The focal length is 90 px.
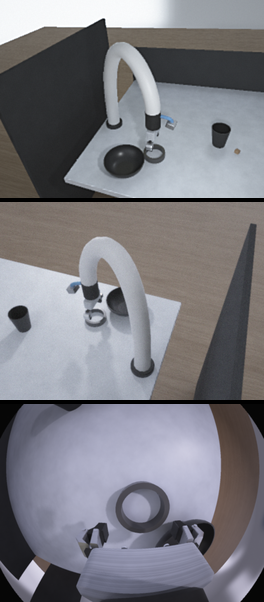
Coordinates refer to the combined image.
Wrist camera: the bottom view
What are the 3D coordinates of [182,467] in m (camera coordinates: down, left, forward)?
(-0.071, -0.099, 0.152)

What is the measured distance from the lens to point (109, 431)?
12.8 cm

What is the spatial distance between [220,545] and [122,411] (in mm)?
2788

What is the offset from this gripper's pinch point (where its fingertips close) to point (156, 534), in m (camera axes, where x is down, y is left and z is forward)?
(0.042, -0.047, 0.088)

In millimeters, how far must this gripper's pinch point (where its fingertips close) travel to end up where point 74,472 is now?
162

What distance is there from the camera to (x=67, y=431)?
4.63 inches

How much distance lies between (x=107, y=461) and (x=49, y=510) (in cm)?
20.6

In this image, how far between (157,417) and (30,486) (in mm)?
379

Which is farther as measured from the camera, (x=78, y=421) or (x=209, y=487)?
(x=209, y=487)

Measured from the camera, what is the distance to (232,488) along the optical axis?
849 mm

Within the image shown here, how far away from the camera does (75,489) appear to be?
0.162 metres

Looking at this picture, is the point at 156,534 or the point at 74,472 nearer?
the point at 74,472

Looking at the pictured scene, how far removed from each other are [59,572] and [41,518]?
1.758ft

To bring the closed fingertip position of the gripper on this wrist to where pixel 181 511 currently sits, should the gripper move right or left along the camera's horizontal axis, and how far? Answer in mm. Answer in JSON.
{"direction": "right", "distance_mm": 99}

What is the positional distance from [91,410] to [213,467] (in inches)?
12.15

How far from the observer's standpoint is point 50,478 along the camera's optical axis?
0.489 feet

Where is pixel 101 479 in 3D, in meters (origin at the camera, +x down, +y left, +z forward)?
(-0.043, 0.057, 0.158)

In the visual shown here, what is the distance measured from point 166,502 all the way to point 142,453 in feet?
0.311

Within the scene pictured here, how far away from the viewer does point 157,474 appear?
0.157 m

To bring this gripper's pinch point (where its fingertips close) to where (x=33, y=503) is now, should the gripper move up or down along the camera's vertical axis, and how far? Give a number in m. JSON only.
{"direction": "up", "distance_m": 0.033}

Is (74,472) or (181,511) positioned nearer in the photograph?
(74,472)

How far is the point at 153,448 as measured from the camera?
141 mm

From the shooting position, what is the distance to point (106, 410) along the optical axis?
10.9 centimetres

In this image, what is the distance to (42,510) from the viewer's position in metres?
0.176

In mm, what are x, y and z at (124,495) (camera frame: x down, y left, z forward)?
(-12, 11, 144)
